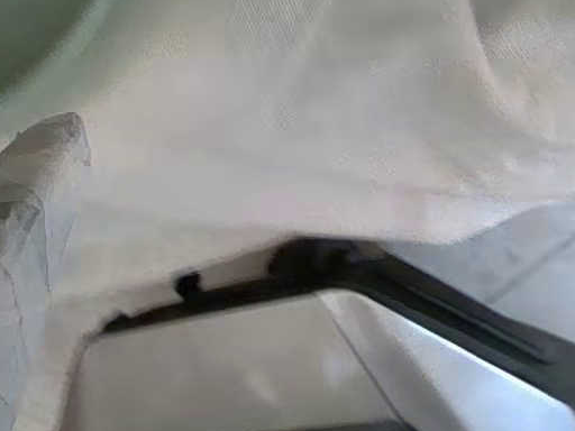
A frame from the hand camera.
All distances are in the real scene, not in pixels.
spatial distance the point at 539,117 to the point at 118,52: 11.8 cm
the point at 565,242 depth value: 64.6 cm
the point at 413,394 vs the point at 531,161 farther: the point at 413,394
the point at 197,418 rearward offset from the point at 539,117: 33.9 cm
